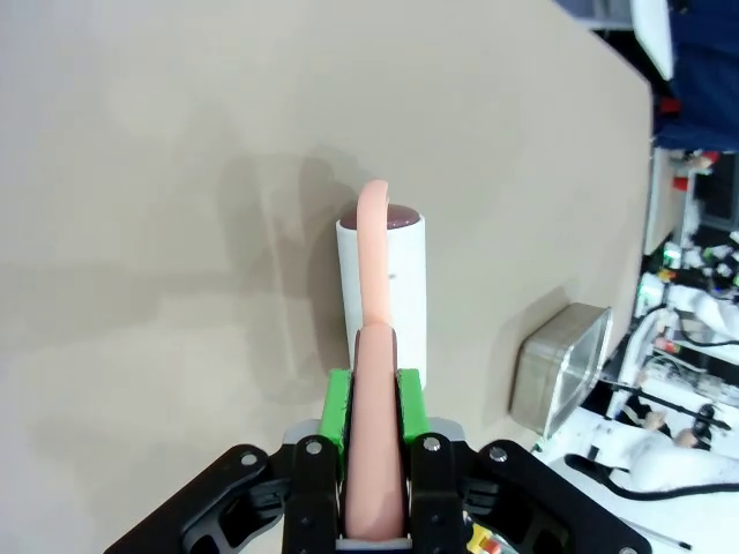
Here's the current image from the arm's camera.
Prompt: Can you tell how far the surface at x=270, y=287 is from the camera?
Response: Roughly 204 mm.

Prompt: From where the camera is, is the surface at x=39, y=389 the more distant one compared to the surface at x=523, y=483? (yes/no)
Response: yes

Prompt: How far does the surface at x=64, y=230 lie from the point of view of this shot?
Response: I'd say 131 mm.

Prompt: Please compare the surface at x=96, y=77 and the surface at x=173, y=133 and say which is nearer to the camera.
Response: The surface at x=96, y=77 is closer to the camera.

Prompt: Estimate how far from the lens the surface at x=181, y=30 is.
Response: Roughly 140 mm.

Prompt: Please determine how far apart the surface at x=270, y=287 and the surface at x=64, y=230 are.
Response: The distance is about 103 mm.

